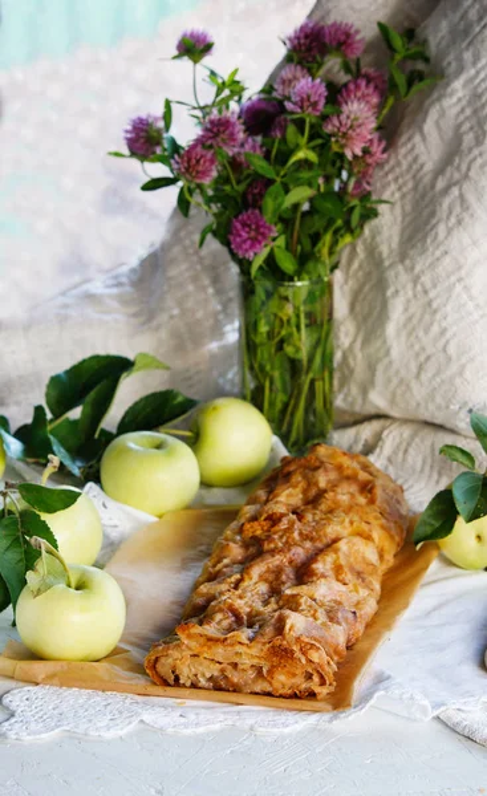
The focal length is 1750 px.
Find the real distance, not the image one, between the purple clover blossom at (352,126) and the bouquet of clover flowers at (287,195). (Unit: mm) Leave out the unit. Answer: 64
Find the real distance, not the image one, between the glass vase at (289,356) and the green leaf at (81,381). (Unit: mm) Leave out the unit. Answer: 154
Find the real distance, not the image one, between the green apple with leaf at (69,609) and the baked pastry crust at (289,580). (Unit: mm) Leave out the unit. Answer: 134
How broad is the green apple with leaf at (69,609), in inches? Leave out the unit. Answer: 2.5
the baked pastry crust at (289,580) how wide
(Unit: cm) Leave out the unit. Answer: 10.2
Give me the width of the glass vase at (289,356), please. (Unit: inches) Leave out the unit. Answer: 2.5
